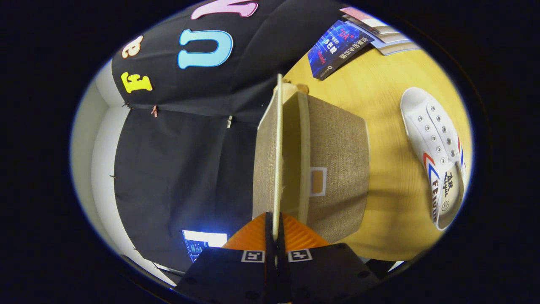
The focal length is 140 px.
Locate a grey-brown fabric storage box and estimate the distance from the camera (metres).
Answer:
[337, 169], 0.181 metres

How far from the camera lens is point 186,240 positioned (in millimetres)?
637

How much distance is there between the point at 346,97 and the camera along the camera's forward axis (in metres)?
0.29

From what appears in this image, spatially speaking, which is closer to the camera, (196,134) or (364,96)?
(364,96)

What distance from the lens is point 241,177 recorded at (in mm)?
1022

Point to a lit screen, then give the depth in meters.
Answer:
(202,242), 0.675 meters

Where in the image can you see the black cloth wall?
(177, 160)

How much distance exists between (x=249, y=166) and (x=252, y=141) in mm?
225

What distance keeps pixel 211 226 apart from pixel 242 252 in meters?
1.08

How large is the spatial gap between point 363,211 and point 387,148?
5.93 inches

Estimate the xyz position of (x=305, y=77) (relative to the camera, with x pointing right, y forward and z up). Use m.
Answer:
(0.130, 0.470, 0.376)

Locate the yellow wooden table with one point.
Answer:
(388, 106)

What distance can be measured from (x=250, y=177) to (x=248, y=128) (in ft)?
1.50

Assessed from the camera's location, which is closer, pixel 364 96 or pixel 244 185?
pixel 364 96

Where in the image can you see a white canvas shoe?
(441, 156)

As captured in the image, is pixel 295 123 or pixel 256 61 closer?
pixel 295 123

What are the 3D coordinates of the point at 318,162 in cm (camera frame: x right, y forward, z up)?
(5.6, 16.6, -0.7)

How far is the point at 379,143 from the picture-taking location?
0.21m

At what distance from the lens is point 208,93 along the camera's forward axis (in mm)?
810

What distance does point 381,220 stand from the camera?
0.597 ft

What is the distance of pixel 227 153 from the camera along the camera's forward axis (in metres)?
1.02

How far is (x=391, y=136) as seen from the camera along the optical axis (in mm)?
186
